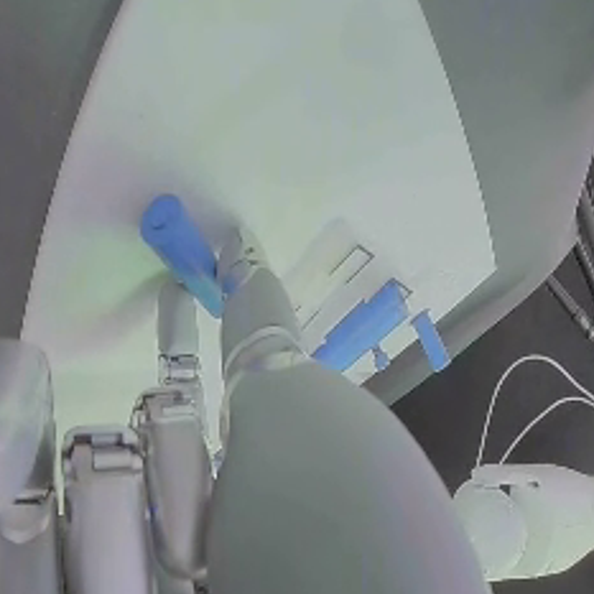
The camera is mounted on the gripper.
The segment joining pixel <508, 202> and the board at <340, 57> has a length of 20.8 cm.
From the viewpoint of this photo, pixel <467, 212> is 21.8 cm away.
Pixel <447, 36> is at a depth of 11.1 cm.
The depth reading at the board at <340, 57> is 9.8 cm.
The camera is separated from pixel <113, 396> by 16.2 cm.
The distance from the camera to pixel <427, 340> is 28.4 cm.
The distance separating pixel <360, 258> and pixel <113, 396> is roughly 13.8 cm.
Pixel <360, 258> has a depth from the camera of 16.1 cm.
